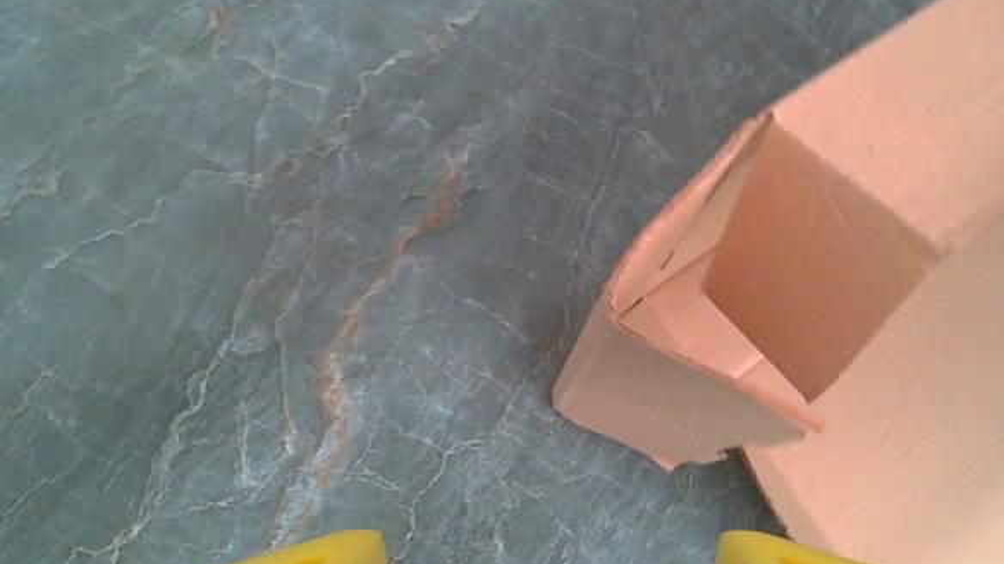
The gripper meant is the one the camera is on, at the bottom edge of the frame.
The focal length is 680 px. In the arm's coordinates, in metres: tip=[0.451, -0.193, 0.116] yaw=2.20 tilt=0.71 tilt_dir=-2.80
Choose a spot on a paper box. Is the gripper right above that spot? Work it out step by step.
Paper box: at (865, 293)
Going straight down, the gripper lands at: (471, 513)
Gap right in the image ≈ 0.056 m
Gap up in the image ≈ 0.041 m
Image right, in the arm's axes = (cos(yaw), sin(yaw)) = (cos(2.20), sin(2.20)) = (-0.589, 0.808)
Image up, in the arm's axes = (-sin(yaw), cos(yaw)) = (-0.808, -0.589)
Move = gap right * image right + gap up * image up = 0.056 * (-0.589, 0.808) + 0.041 * (-0.808, -0.589) = (-0.066, 0.021) m
New position = tip + move = (0.451, -0.193) + (-0.066, 0.021) = (0.385, -0.172) m
Distance to move = sqrt((-0.066)^2 + 0.021^2) = 0.069 m
Lined up (within 0.02 m)? 0.069 >= 0.02, so no
